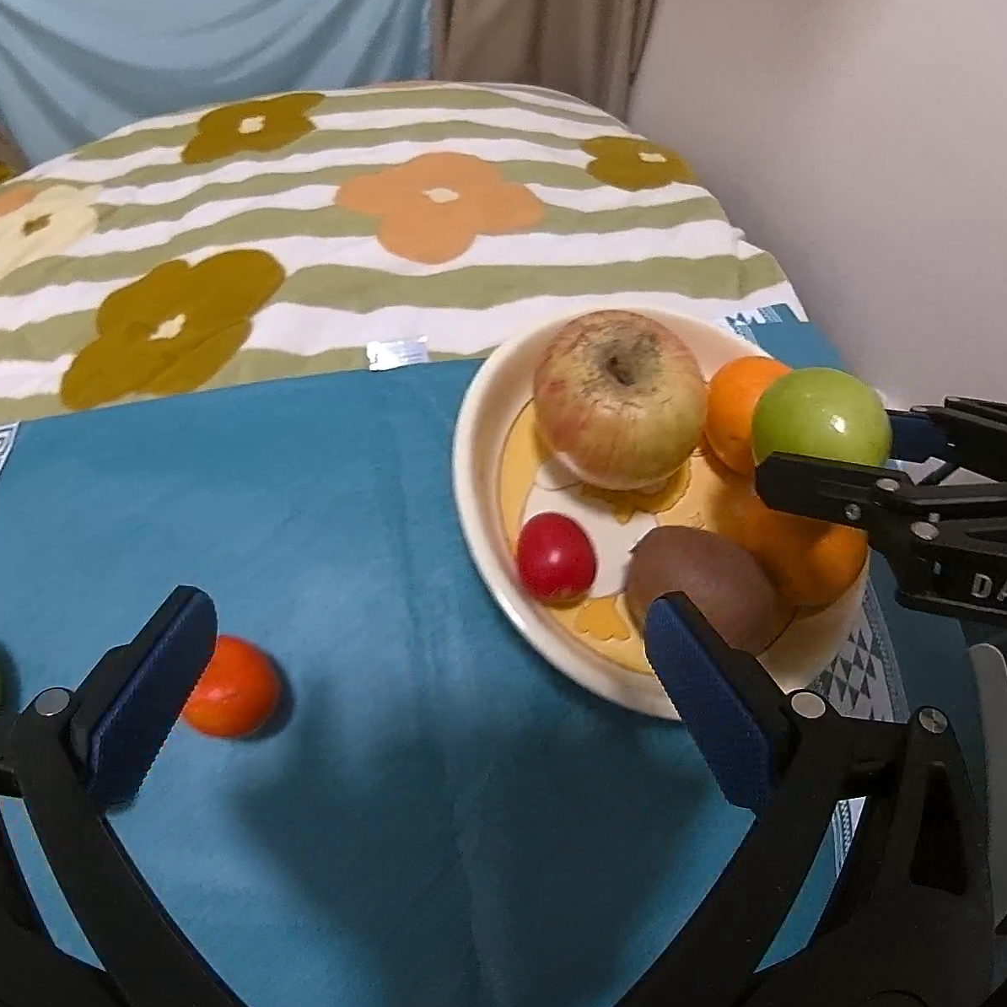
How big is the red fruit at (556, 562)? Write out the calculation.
True size: about 3.3 cm
Endpoints: (556, 513), (556, 603)
Size in the image = 603 - 513 = 90 px
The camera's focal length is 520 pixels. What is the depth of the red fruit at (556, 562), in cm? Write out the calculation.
Distance from the camera = focal length * true size / size in the image = 520 * 3.3 / 90 = 19.1 cm
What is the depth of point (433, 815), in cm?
14.9
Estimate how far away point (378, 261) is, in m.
0.599
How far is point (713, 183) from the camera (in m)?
0.885
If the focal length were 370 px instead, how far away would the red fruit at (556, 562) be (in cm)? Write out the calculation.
Distance from the camera = focal length * true size / size in the image = 370 * 3.3 / 90 = 13.6 cm
